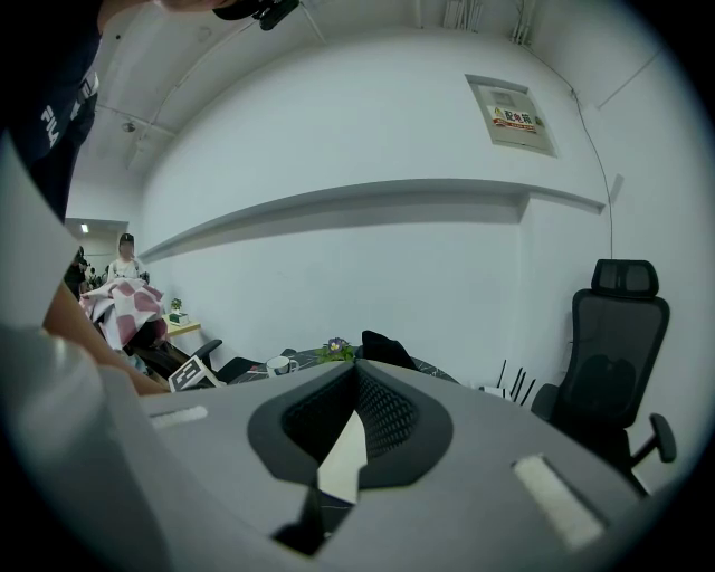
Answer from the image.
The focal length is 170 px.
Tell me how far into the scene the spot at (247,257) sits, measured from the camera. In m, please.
1.019 metres
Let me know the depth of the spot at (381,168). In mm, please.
634 millimetres
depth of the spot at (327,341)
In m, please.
0.947 metres
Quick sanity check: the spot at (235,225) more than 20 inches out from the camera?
Yep
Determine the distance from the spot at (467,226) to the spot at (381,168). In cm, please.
49.0 centimetres
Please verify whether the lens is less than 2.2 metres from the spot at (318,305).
Yep
